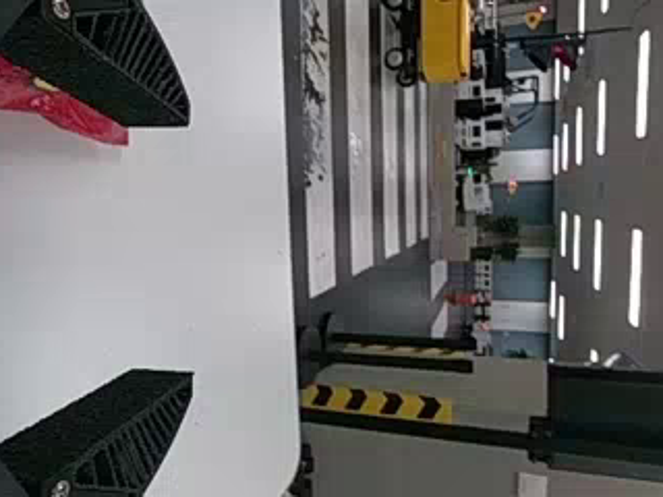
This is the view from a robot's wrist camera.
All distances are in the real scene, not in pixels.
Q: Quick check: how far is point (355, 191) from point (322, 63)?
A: 0.93 meters
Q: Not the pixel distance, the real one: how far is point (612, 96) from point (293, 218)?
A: 6.66 meters
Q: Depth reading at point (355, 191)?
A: 3.24 meters
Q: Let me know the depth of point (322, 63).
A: 2.64 meters
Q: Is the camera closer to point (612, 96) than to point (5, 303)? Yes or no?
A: no
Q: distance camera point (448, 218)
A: 7.18 meters
